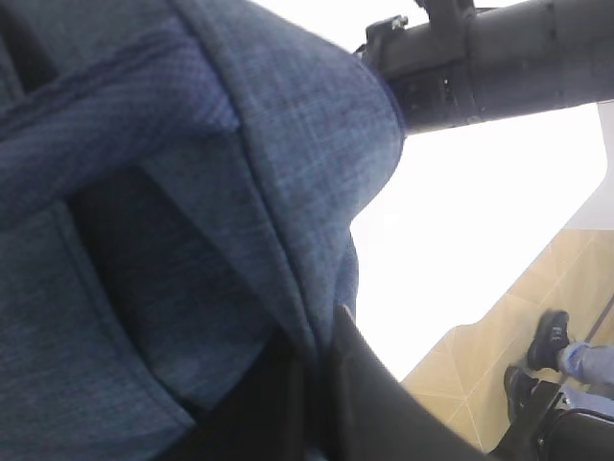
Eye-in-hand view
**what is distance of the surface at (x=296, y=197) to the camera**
10.3 cm.

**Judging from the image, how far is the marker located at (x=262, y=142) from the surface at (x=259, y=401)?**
I can't see the marker here.

